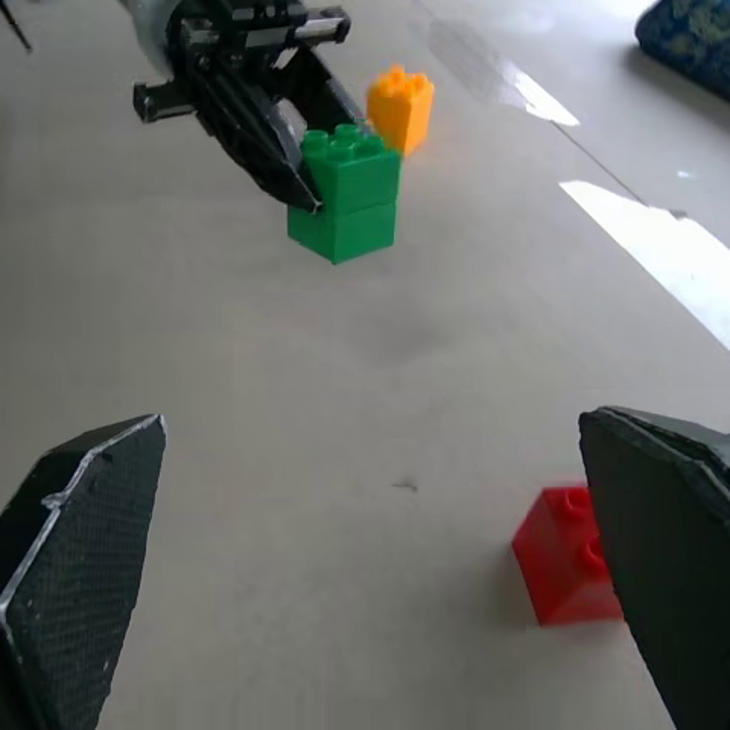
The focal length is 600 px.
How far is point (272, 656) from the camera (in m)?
0.176
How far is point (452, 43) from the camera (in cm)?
48.1
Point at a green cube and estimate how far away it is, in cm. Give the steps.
Position in the image: (347, 236)
Endpoints: (289, 236), (394, 232)
Size in pixels = √((394 - 289)² + (236 - 232)²) = 105 px
Real size ≈ 4.8 cm
Depth = focal length × real size / size in pixels = 600 × 4.8 / 105 = 27.4 cm
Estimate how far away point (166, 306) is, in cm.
27.1
